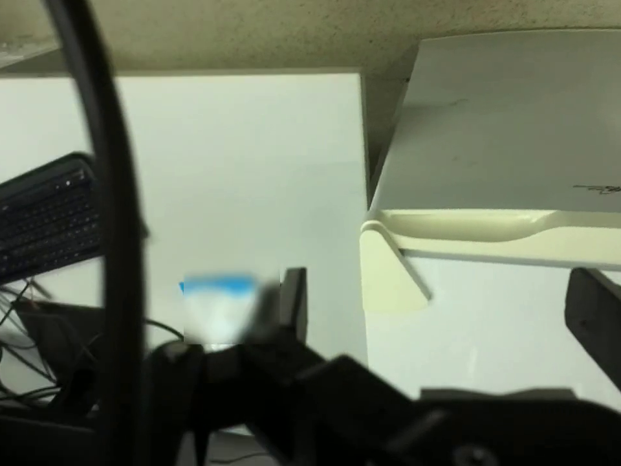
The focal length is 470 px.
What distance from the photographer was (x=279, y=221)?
2.486 ft

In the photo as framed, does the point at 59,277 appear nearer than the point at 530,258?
No

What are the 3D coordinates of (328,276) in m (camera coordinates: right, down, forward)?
(0.032, 0.073, 0.791)

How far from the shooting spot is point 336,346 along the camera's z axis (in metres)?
0.88

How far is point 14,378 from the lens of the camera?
122.5cm

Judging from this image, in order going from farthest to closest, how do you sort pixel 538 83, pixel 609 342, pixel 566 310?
pixel 538 83 → pixel 566 310 → pixel 609 342

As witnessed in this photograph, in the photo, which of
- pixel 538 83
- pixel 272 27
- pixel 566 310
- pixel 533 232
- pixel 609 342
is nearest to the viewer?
pixel 609 342

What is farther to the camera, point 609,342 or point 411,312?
point 411,312

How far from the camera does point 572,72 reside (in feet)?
2.81

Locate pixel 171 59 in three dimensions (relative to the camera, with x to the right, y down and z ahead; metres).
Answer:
(-0.438, -0.554, 1.557)

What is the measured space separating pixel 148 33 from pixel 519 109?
48.43 inches

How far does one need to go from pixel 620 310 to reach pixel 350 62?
136.5cm

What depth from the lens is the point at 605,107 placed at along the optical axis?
68.2cm

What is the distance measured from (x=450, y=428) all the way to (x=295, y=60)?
57.93 inches

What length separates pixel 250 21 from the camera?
1.41 metres

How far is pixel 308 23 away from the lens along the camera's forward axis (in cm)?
136.1

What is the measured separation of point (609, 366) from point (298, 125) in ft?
1.87

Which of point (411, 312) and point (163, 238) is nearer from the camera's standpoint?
point (411, 312)

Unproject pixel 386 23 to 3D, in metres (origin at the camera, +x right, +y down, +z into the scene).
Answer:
(0.210, -0.575, 1.292)

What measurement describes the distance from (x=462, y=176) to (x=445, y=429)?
526mm

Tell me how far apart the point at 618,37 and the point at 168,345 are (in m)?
1.27

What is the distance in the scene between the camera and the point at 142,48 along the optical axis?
5.136 ft

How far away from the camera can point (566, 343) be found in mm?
542
